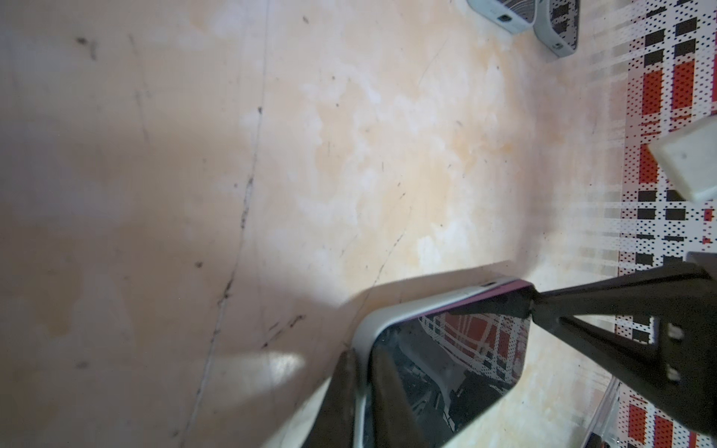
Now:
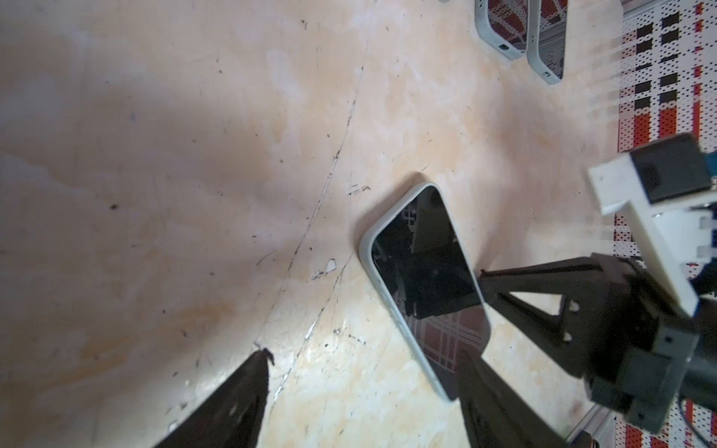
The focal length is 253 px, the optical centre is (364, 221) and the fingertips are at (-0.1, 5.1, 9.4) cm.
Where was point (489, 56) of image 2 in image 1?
[484, 34]
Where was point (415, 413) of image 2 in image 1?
out of view
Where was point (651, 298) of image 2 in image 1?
out of view
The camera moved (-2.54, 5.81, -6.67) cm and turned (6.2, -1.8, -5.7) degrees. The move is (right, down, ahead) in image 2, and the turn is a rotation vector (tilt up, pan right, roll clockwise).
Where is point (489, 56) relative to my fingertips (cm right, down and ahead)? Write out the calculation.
In image 1: (484, 34)
Lens distortion: small, but non-square pixels can throw off triangulation
Depth ≈ 22.6 cm
Right of the camera ≈ 11.1 cm
Down from the camera ≈ -13.8 cm
From the fingertips = (right, down, depth) - fingertips = (11.1, -13.8, 22.6) - (-0.1, 5.1, 9.4) = (11.2, -18.9, 13.2) cm
Between the fingers? no
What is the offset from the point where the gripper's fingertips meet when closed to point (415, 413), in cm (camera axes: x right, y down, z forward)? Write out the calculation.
In image 1: out of view, so can't triangulate
Depth ≈ 18.1 cm
Right of the camera ≈ 3.6 cm
Down from the camera ≈ 12.9 cm
From the fingertips = (right, down, depth) - fingertips = (3.6, 12.9, 18.1) - (-0.1, 5.1, 9.4) = (3.7, 7.8, 8.7) cm
Between the fingers? no
